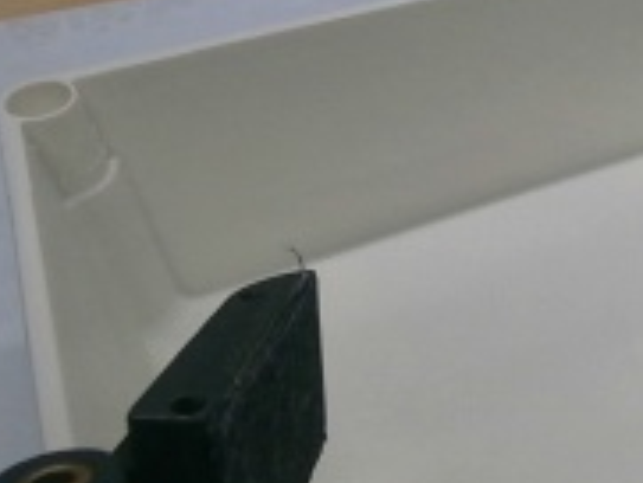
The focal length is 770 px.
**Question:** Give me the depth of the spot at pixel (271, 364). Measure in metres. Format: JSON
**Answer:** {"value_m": 0.085}

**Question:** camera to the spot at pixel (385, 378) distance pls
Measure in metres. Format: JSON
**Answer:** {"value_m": 0.233}

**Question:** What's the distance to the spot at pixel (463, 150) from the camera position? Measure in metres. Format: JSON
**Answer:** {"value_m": 0.264}

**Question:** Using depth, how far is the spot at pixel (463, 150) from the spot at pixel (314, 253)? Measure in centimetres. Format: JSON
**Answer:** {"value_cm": 6.2}

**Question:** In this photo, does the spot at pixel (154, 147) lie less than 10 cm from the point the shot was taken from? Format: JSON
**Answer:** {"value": false}

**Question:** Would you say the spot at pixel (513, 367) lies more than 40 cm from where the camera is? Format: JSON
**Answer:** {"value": false}

